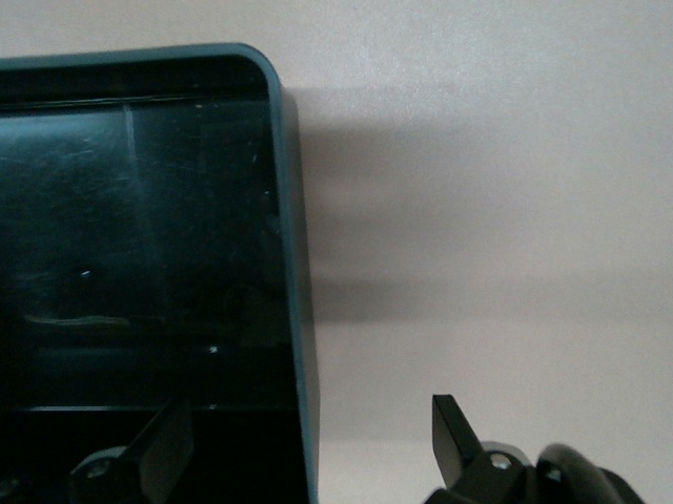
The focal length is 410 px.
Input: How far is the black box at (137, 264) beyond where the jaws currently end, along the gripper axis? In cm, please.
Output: Approximately 11.2 cm.
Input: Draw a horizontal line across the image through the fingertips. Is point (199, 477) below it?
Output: Yes.
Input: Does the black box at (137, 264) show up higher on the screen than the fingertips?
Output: Yes.
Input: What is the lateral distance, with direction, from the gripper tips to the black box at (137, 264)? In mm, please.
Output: Left: 123 mm.
